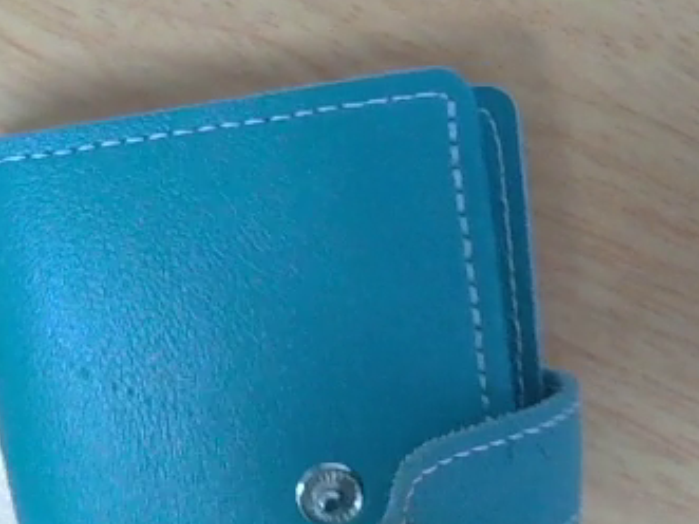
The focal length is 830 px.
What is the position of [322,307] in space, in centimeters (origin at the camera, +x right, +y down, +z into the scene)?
(-0.3, 0.6, 10.4)

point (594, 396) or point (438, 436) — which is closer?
point (438, 436)

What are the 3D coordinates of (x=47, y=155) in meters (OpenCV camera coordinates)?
(-0.037, -0.013, 0.102)

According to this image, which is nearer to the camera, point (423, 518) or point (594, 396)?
point (423, 518)

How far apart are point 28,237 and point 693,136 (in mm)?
93

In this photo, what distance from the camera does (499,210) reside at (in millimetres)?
110

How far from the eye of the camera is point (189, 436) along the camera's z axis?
105 millimetres

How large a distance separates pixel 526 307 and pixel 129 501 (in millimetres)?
59

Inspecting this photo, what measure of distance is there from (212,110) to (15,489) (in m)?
0.058

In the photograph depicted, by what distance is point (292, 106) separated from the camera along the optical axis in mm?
103

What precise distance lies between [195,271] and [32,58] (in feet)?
0.147

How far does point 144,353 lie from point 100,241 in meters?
0.015

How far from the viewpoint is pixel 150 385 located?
0.105 metres

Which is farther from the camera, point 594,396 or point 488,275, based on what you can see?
point 594,396

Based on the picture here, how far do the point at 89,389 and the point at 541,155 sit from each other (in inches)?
2.79

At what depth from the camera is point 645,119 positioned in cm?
12.1

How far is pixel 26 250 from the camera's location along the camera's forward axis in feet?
0.340

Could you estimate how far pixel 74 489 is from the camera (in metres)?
0.107

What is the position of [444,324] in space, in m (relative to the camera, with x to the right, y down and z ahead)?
(0.012, 0.008, 0.106)

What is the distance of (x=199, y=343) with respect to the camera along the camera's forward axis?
10.4 centimetres

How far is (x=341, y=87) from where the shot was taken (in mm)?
103
